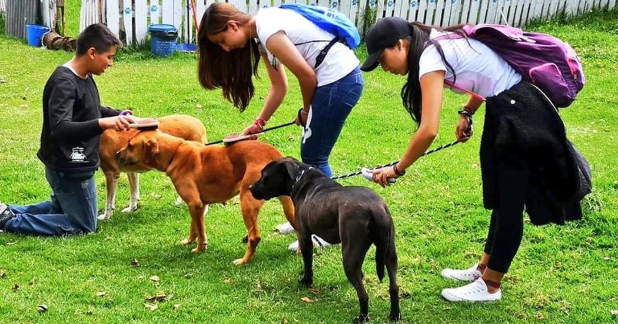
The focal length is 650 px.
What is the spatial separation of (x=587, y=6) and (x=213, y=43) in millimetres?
13786

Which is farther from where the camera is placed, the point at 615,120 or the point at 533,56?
the point at 615,120

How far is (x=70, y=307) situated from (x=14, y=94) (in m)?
6.79

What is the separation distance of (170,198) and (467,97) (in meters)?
5.50

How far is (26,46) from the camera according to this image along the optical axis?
1348 cm

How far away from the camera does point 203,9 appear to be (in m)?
12.9

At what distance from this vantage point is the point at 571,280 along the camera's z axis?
5.05m

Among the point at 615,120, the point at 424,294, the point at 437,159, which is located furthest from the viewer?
the point at 615,120

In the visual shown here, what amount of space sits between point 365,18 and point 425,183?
7.84 metres

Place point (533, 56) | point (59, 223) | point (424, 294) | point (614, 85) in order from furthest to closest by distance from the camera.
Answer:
point (614, 85) → point (59, 223) → point (424, 294) → point (533, 56)

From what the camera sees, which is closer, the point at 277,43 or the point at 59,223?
the point at 277,43

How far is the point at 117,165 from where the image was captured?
19.9ft

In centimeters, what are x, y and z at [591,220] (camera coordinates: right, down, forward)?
(256, 53, 591)

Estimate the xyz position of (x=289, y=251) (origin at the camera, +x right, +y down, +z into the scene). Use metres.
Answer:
(-0.17, 0.76, 5.57)

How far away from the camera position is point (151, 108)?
9570 mm

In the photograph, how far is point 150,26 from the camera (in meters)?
12.7

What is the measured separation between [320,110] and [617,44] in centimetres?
1109

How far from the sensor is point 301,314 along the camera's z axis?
4500 mm

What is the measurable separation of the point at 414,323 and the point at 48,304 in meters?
2.49

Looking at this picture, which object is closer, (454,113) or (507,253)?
(507,253)

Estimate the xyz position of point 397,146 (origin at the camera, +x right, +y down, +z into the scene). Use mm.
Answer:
(1144, -205, 8414)

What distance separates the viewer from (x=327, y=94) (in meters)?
4.85

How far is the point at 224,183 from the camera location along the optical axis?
18.2ft
